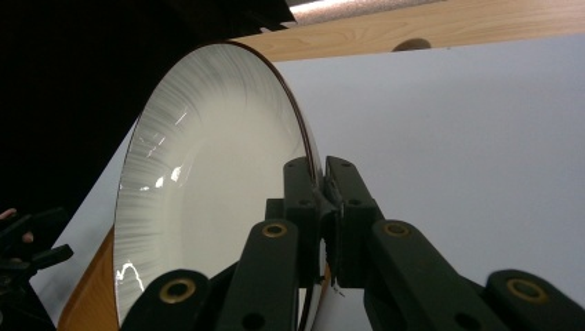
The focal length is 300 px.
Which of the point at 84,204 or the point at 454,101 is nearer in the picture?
the point at 454,101

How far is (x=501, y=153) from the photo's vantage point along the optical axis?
0.24m

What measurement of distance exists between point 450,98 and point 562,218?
13.8 centimetres

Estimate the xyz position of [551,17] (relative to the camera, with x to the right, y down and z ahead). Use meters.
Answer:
(0.258, -0.147, 0.297)

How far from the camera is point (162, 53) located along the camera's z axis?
3.896ft

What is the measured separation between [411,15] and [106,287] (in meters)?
0.57

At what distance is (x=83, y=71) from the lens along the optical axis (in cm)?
98.0

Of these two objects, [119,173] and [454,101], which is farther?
[119,173]

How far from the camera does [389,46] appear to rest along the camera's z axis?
39.2 centimetres

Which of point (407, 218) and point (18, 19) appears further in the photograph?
point (18, 19)

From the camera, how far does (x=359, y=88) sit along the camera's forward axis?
0.36 m

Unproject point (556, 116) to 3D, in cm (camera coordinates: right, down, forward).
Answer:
(20.9, -3.8, 23.4)

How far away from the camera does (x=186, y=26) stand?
125.9 cm

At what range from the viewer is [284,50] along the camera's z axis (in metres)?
0.52

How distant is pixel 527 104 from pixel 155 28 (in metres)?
1.25

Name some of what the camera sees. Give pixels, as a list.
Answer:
- plate (207, 186)

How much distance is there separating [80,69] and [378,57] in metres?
1.02

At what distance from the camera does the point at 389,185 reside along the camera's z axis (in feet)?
0.92
